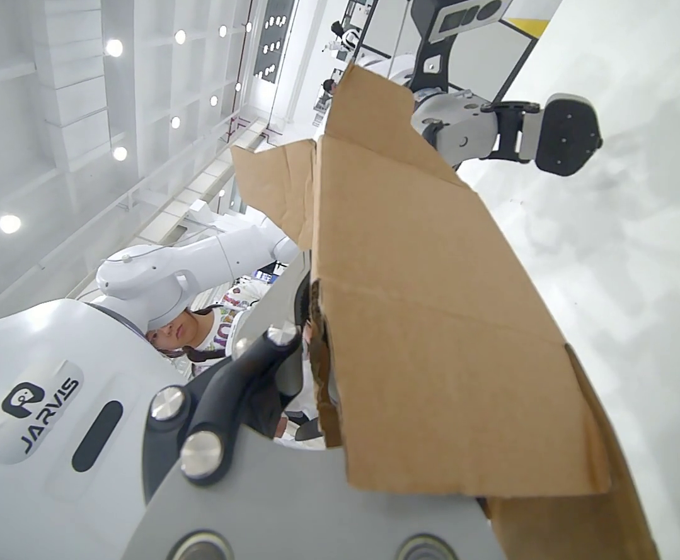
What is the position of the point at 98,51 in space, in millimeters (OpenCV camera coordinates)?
(-3266, -3058, 3363)

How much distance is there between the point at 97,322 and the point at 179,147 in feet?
20.855

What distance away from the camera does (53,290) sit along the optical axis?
4.021 metres

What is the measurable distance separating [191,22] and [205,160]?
2506mm

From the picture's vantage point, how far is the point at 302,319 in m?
0.092

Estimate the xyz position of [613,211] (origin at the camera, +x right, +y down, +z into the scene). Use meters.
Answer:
(0.247, -0.060, 0.259)

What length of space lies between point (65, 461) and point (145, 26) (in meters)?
5.592

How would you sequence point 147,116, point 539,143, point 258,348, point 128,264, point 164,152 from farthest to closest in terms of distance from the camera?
point 164,152, point 147,116, point 128,264, point 539,143, point 258,348

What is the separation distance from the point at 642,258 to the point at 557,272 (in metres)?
0.080

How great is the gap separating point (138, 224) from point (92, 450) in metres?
6.006

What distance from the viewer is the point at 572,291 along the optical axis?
0.288 metres

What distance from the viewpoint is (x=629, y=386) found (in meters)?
0.222

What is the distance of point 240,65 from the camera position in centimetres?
568.4

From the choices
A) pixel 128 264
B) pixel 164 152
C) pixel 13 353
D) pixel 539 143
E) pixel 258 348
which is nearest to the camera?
pixel 258 348

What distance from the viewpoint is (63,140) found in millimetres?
3483

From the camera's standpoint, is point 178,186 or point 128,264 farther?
point 178,186

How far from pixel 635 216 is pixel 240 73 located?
741.6 centimetres

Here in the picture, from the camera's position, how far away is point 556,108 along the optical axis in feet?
0.645

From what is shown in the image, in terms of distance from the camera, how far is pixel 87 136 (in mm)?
3746

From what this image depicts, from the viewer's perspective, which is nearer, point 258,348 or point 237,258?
point 258,348

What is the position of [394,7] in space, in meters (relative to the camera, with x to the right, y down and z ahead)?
(0.235, -1.172, 1.129)

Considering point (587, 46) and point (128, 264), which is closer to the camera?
point (587, 46)

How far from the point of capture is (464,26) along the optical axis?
19.7 cm
